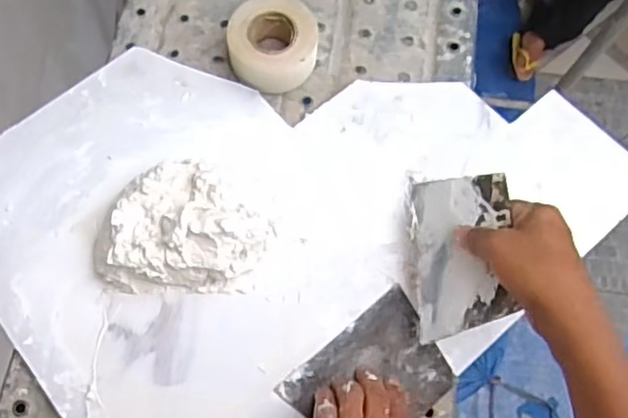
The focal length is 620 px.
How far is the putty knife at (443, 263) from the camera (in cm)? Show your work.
Edges: (453, 178), (471, 328)
Actual size across the line of sight ≈ 13.6 cm
Apparent size = √((471 - 453)² + (328 - 178)²) = 151 px
Depth = focal length · actual size / apparent size = 620 · 13.6 / 151 = 55.8 cm
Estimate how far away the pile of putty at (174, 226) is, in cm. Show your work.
Edges: (97, 233), (277, 233)
Actual size across the line of sight ≈ 17.6 cm
Apparent size = 277 - 97 = 180 px
Depth = focal length · actual size / apparent size = 620 · 17.6 / 180 = 60.6 cm
